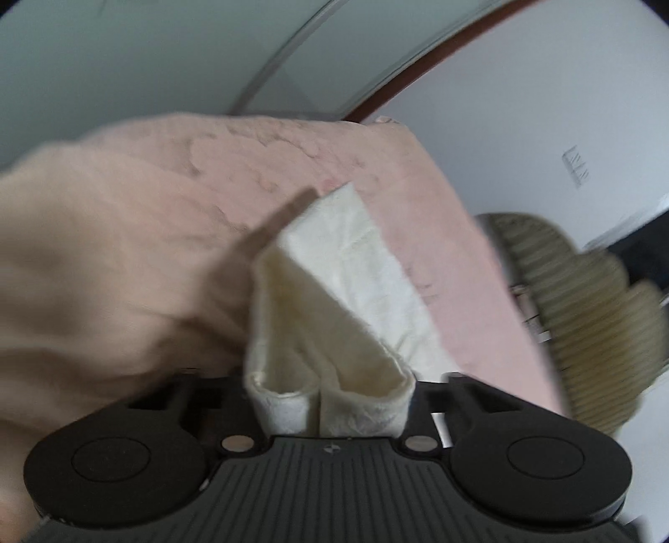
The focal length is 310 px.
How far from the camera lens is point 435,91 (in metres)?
1.235

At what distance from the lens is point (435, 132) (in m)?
1.327

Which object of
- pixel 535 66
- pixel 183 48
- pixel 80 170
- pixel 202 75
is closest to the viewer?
pixel 80 170

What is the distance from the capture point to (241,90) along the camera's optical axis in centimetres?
66.6

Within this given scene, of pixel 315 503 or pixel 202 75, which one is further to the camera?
pixel 202 75

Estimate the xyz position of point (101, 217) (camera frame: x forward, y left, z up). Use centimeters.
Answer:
(11.0, 10.0, 2.8)

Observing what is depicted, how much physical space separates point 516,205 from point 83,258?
1.574m

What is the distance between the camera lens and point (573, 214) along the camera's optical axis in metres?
1.141

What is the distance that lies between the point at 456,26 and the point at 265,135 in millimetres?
1401

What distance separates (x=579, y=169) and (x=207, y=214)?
5.259ft

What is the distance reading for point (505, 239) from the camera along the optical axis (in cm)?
132.9

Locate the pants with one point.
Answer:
(356, 267)

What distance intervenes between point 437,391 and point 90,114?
624 millimetres

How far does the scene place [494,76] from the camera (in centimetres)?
107.0

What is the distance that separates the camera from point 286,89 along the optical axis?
82.1 cm

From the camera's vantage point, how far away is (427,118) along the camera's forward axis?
1317 millimetres

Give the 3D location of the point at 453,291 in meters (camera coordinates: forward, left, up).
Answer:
(0.379, -0.158, -0.011)

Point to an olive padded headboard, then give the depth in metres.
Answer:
(586, 301), 1.208 metres

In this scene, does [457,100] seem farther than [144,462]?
Yes
